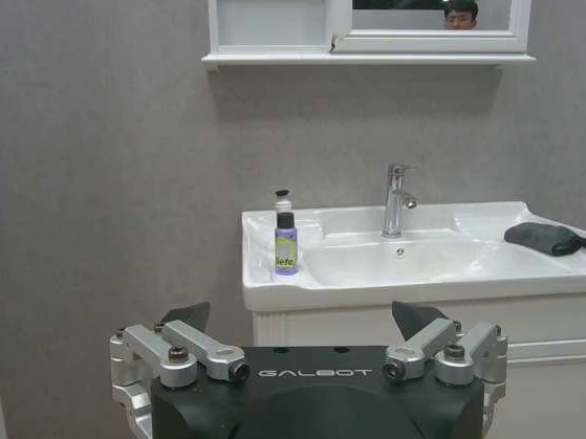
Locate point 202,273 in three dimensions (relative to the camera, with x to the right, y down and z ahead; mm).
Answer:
(-245, 148, 1116)

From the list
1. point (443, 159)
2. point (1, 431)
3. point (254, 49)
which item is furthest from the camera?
point (443, 159)

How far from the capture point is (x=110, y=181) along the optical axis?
40.57 inches

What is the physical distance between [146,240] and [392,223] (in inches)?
25.42

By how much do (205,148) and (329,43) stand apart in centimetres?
39.2

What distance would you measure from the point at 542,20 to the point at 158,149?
1.048 m

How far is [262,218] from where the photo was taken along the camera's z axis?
106.9 cm

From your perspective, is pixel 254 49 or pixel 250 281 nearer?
pixel 250 281

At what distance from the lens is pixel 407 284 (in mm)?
684

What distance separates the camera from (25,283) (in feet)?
3.464

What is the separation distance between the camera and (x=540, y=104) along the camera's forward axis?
1.129 metres

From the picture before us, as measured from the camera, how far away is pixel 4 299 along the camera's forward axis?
105.7cm

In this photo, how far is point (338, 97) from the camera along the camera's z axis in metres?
1.057

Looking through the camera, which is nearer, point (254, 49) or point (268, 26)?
point (254, 49)

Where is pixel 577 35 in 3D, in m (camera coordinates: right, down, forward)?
(0.752, -0.489, 1.099)

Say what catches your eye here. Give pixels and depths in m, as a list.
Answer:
- black cap (286, 220): 0.785 m

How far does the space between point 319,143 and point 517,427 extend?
2.467 feet

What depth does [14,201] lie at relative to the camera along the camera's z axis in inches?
39.73
